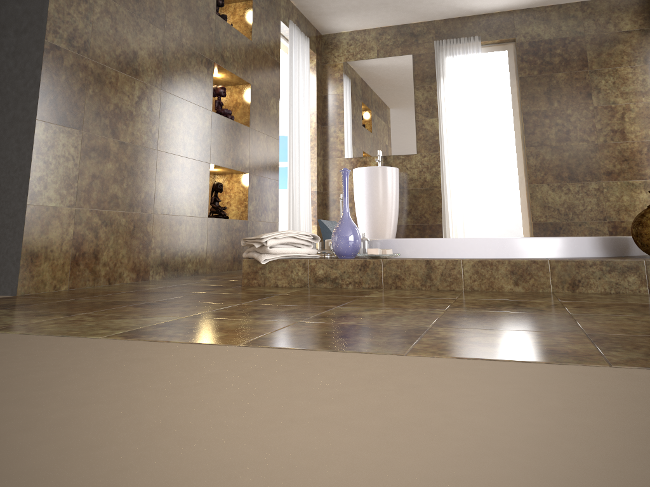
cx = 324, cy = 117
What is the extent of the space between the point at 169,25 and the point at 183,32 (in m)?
0.15

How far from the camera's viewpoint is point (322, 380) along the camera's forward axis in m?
0.82

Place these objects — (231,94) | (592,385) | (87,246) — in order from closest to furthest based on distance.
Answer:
(592,385), (87,246), (231,94)

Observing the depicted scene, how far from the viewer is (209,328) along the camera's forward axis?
131 cm

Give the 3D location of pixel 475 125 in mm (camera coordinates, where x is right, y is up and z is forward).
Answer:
(1499, -84, 5478)

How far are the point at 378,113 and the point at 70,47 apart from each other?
3.75 metres

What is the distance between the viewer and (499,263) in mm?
2206

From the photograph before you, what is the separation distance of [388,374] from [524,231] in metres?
4.81

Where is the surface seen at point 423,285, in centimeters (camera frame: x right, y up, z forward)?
(41, -70, 228)

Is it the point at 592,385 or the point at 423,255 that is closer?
the point at 592,385

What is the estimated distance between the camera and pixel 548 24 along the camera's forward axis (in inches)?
216

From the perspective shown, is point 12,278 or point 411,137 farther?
point 411,137

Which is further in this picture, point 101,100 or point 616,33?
point 616,33

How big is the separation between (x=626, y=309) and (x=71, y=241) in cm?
218

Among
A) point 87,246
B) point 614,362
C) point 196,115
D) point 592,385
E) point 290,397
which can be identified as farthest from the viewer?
point 196,115

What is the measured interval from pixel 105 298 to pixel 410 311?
3.73ft

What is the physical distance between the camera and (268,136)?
4602mm

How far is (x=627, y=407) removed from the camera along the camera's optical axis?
673 mm

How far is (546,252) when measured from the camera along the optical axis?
2335mm

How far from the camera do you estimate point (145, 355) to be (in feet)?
3.30

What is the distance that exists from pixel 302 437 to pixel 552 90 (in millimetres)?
5296

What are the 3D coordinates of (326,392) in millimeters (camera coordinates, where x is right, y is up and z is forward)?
(2, -376, 749)

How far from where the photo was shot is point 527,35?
5526 mm
